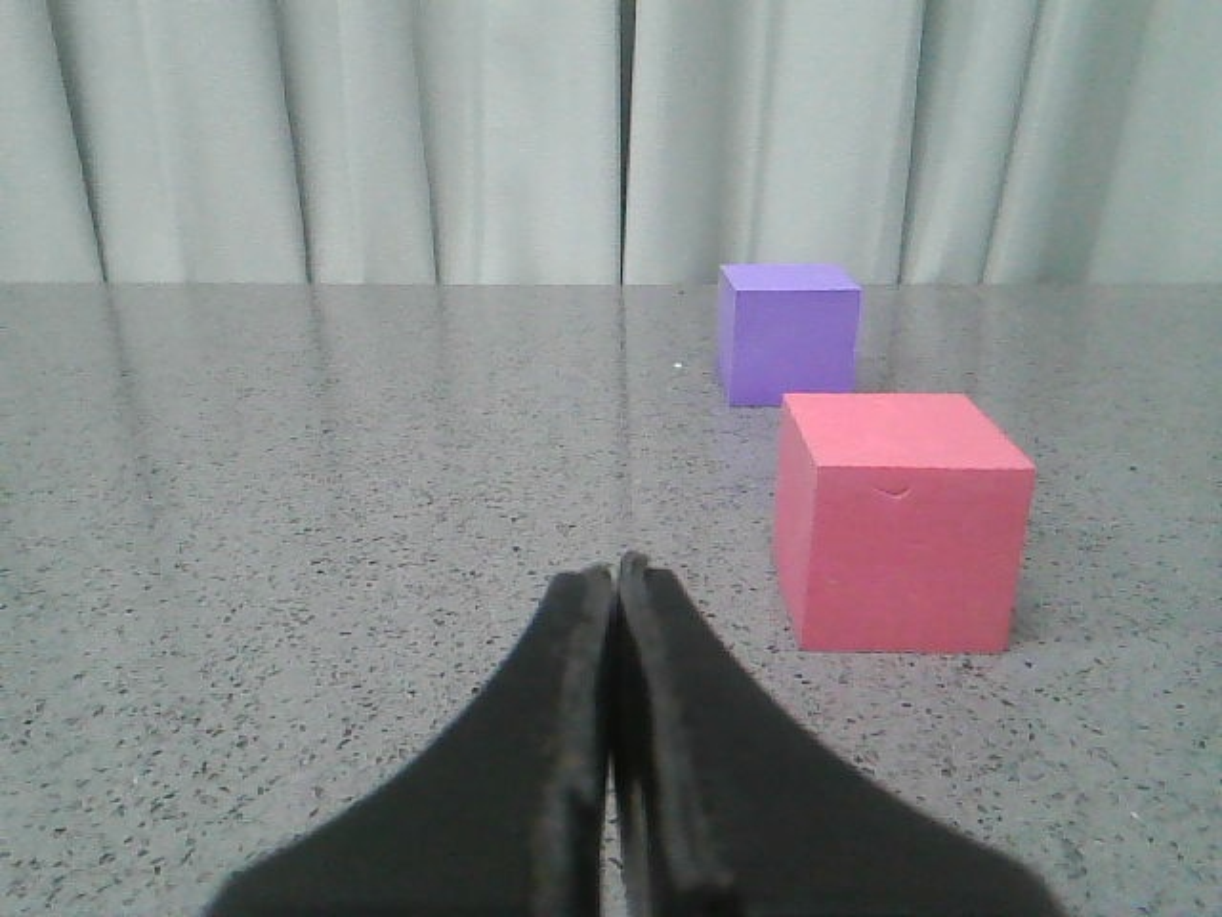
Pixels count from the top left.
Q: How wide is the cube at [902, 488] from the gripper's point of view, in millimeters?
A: 76 mm
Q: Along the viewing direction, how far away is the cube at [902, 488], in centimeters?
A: 25.6 cm
